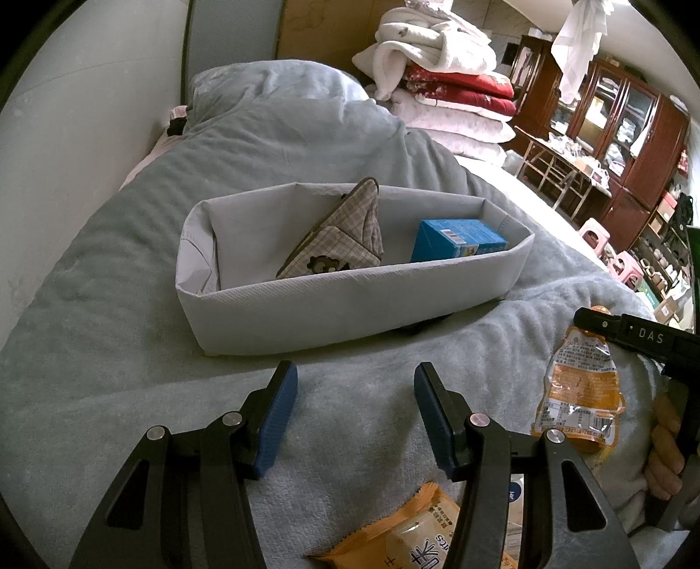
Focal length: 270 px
Input: Judging by depth only, is the spot at 535,184 nearer to the viewer than the spot at 365,265? True or false?
Output: false
Input: Which one's nearer, the spot at 351,481 or the spot at 433,254?
Output: the spot at 351,481
Input: i need the depth for the spot at 371,164
Output: Around 40.7 cm.
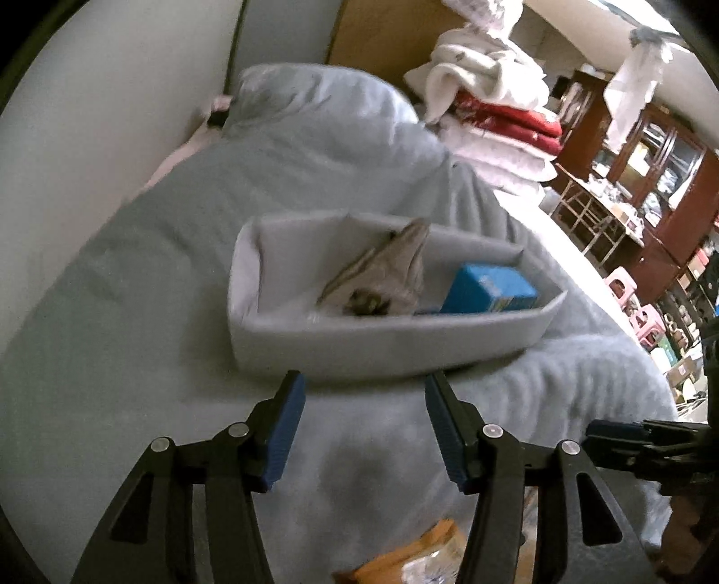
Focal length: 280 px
Input: Judging by depth only, is the spot at 516,184 nearer to the viewer than the spot at 251,100? True or false?
Output: false
Input: Which one's nearer, the spot at 344,453 or the spot at 208,320?
Output: the spot at 344,453
Input: i need the depth for the spot at 583,173
Output: Around 206.7 cm.
